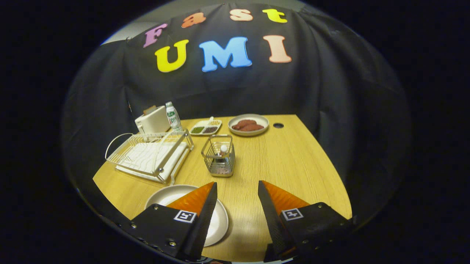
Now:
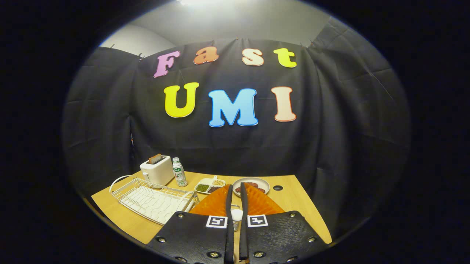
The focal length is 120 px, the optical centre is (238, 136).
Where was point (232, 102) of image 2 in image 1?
[224, 48]
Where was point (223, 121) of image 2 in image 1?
[215, 65]
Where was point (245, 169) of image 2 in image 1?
[242, 109]
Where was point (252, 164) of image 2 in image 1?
[250, 107]
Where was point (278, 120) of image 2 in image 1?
[273, 61]
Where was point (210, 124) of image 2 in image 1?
[203, 69]
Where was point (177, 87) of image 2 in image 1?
[168, 47]
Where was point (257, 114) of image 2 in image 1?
[250, 57]
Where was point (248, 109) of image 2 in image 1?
[241, 52]
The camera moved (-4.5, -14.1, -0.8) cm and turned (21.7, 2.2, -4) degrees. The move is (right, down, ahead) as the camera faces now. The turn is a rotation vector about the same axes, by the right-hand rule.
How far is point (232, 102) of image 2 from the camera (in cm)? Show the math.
In image 1: (224, 48)
Lens distortion: too large to triangulate
Depth by eye: about 76.9 cm
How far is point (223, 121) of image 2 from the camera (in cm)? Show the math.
In image 1: (215, 65)
Lens distortion: too large to triangulate
Depth by eye: about 79.0 cm
